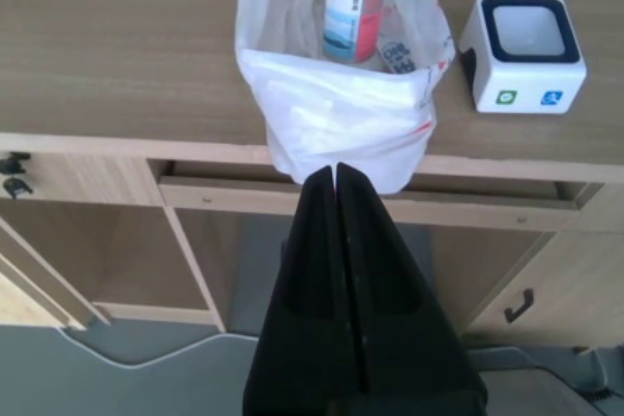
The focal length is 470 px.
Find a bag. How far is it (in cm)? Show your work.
Location: (330, 95)
Edge pixels: (237, 59), (442, 74)
Apparent size = sqrt((442 - 237)^2 + (74 - 59)^2) = 206 px
Real size ≈ 17.4 cm
Distance = focal length * real size / apparent size = 470 * 17.4 / 206 = 39.7 cm
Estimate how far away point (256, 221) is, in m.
1.244
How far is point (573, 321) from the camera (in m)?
0.837
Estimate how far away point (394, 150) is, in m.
0.407
